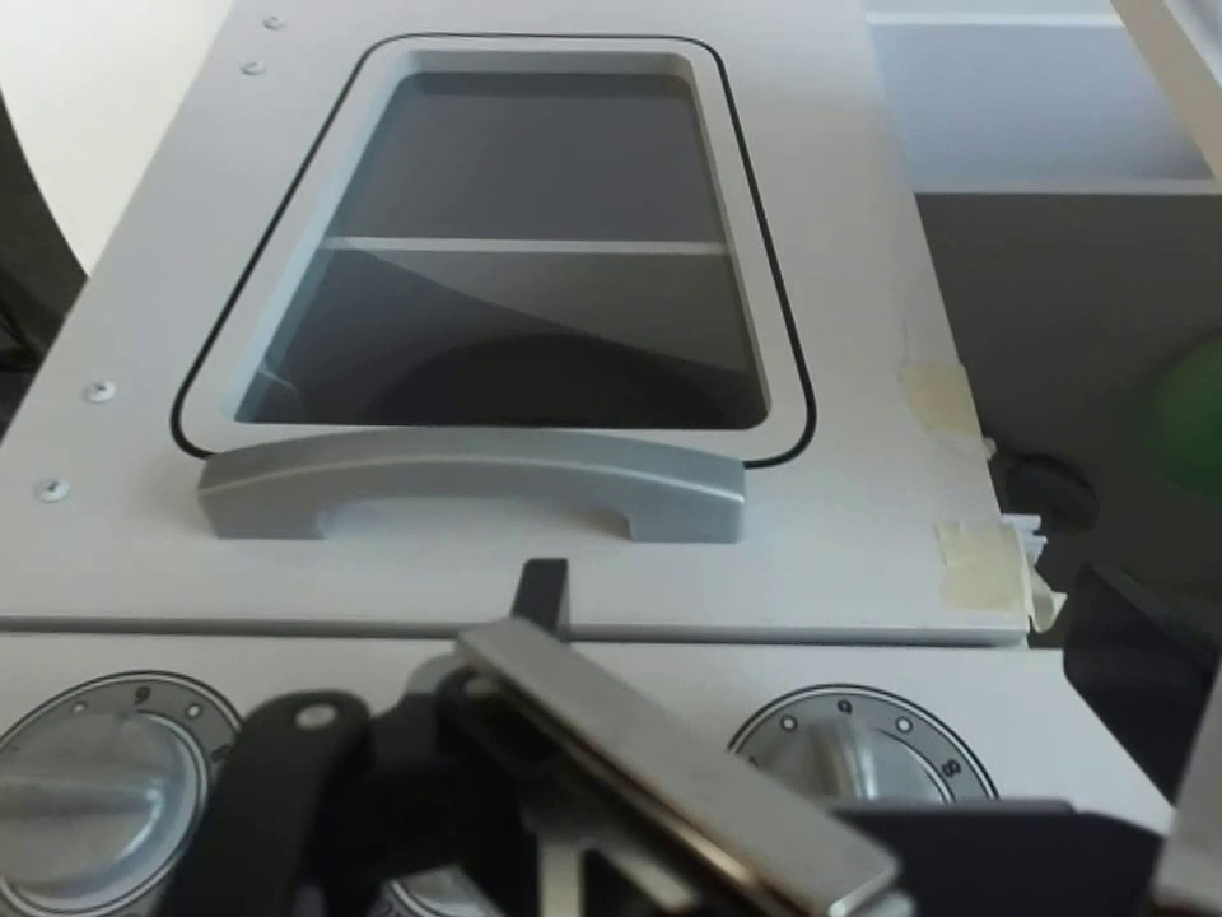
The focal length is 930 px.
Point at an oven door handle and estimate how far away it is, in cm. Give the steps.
Position in the image: (475, 479)
Opposite edges: (199, 482), (745, 487)
Size in pixels = √((745 - 199)² + (487 - 482)²) = 546 px
True size ≈ 12.3 cm
Distance = focal length × true size / size in pixels = 930 × 12.3 / 546 = 21.0 cm
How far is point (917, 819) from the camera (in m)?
0.09
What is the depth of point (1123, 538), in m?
0.47
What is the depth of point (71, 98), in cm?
48.9
